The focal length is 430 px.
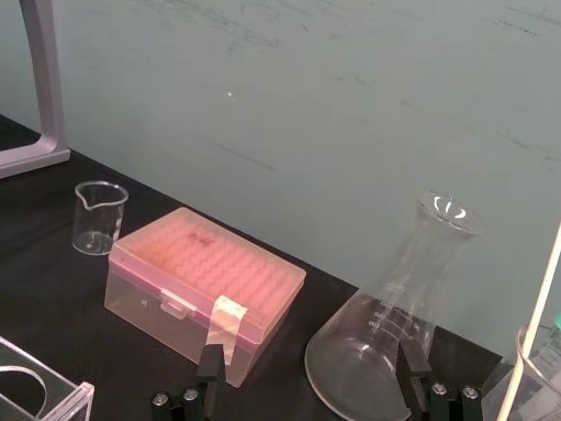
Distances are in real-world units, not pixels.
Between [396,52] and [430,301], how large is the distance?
1.358 feet

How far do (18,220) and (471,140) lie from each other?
54.2 centimetres

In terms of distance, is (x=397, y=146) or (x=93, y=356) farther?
(x=397, y=146)

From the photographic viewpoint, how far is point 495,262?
0.634m

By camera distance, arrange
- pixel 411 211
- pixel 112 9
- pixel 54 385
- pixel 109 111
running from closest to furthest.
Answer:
pixel 54 385
pixel 411 211
pixel 112 9
pixel 109 111

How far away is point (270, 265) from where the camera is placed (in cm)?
32.1

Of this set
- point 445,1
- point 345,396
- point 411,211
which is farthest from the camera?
point 411,211

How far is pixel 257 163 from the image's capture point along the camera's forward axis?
27.92 inches

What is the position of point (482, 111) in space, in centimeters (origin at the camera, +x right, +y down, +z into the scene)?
(27.0, -13.2, 57.0)

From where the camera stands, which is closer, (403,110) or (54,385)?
(54,385)

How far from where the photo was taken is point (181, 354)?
0.290m

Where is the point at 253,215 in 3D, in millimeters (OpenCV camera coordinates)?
(-47, 9, 748)

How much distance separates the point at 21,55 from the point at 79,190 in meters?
0.604

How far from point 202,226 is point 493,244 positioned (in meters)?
0.473

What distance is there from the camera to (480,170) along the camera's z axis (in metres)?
0.597

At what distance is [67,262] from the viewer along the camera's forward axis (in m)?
0.333

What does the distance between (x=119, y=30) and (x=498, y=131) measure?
606 mm

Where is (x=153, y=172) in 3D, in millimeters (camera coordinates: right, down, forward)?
(-231, -70, 786)

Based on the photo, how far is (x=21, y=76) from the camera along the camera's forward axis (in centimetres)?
79.6

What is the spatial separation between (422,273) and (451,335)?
0.581ft

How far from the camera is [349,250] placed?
2.326 ft

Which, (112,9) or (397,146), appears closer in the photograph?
(397,146)

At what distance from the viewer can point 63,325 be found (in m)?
0.281
